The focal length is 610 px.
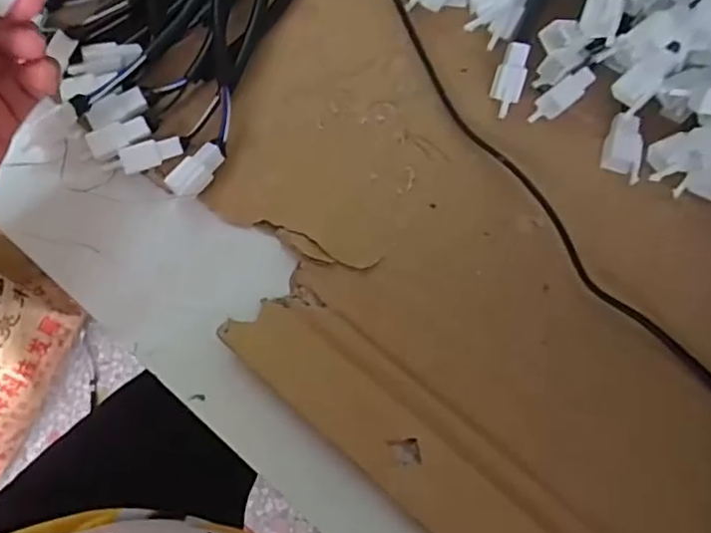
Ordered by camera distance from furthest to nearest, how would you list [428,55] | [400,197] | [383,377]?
[428,55] > [400,197] > [383,377]

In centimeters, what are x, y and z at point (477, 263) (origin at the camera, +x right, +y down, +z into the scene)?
(5.9, -0.2, 30.5)

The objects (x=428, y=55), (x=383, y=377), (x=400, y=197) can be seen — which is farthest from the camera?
(x=428, y=55)

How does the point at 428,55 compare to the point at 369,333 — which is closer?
the point at 369,333

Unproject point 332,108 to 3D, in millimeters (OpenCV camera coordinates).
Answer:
(-12, -85, 322)

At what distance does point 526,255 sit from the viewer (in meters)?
0.307

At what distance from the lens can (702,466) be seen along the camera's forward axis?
28.3 centimetres

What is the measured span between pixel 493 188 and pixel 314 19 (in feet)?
0.460

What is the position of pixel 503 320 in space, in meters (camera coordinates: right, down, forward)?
(0.069, 0.025, 0.299)

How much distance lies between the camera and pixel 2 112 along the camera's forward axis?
0.792 feet

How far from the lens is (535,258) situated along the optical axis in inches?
12.07

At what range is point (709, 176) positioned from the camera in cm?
30.7

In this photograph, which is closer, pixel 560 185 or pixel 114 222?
pixel 114 222

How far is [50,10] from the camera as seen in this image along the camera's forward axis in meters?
0.305

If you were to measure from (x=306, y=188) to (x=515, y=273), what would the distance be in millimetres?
110

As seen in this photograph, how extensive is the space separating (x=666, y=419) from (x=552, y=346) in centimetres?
5.3

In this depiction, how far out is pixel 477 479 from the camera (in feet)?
0.903

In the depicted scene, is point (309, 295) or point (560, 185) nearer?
point (309, 295)

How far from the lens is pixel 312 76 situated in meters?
0.328

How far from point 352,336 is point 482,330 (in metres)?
0.062

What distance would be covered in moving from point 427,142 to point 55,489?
15.04 inches

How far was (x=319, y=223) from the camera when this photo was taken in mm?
300

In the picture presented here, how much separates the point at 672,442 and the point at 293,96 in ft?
0.790
